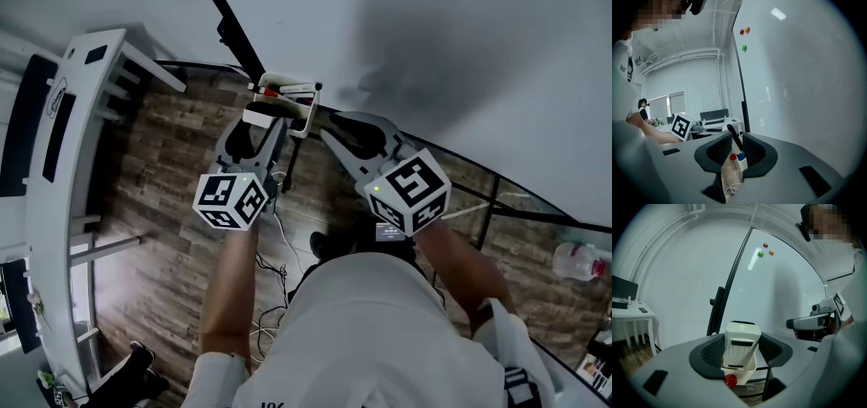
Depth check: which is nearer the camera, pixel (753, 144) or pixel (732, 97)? pixel (753, 144)
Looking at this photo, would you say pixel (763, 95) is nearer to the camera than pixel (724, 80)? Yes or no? yes
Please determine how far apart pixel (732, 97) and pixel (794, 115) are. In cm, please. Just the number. 186
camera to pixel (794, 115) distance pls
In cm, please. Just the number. 9
